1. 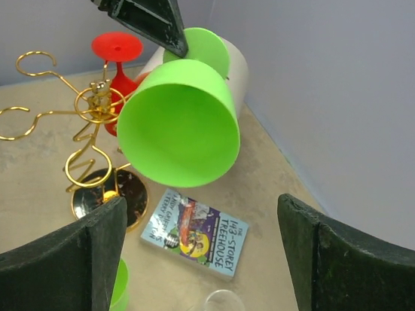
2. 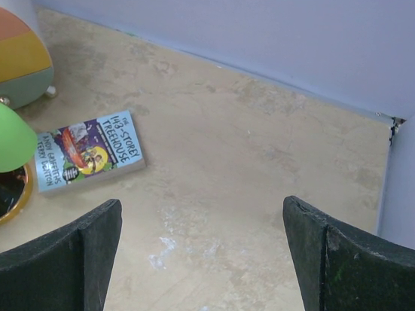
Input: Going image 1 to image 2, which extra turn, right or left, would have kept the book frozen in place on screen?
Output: left
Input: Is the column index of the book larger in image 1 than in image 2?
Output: yes
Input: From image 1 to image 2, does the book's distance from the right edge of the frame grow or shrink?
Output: grow
